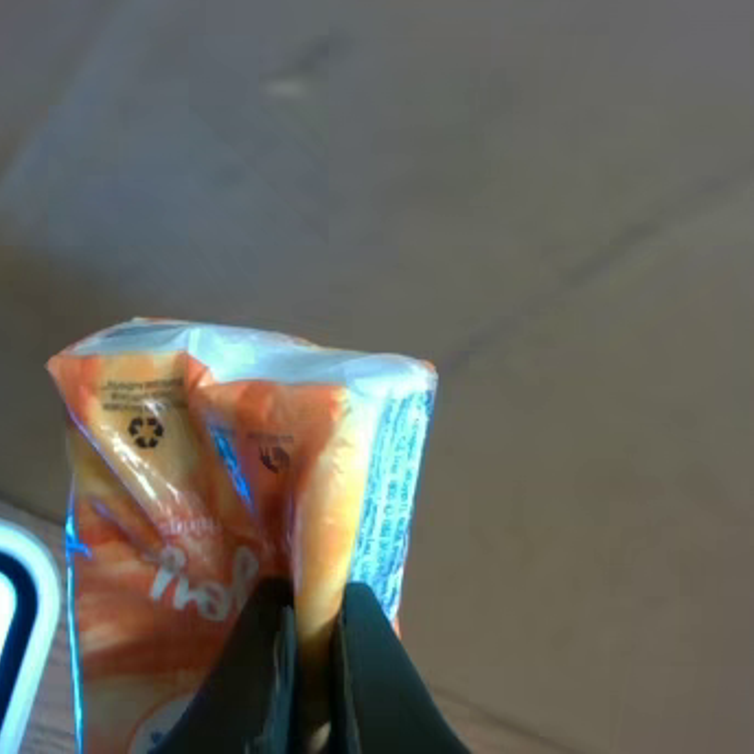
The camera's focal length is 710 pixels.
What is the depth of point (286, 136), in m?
0.183
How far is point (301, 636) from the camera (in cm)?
8.2
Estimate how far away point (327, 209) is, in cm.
19.7
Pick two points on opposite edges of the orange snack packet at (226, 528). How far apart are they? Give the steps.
True size ≈ 5.0 cm
Opposite edges: (69, 541), (408, 514)
Size in the image = √((408 − 69)² + (541 − 514)²) = 340 px
